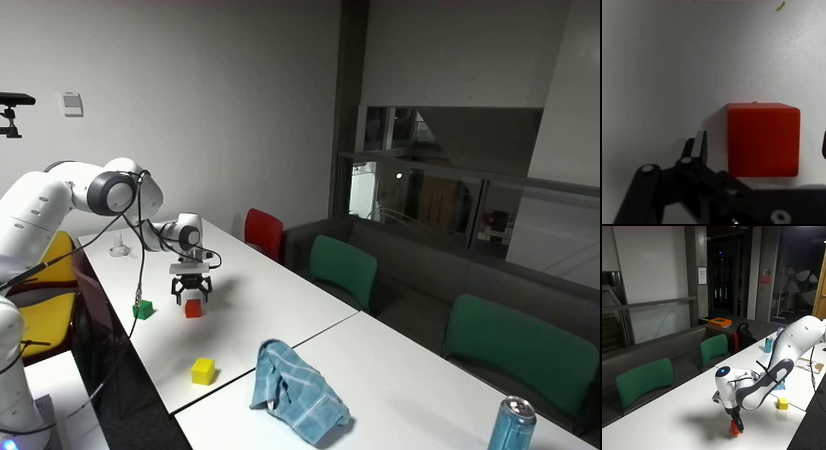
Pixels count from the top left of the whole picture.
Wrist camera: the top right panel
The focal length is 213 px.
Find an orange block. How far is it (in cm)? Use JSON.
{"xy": [764, 140], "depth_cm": 14.7}
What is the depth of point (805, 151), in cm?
20.1
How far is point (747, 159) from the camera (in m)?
0.149
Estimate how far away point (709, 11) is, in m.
0.189
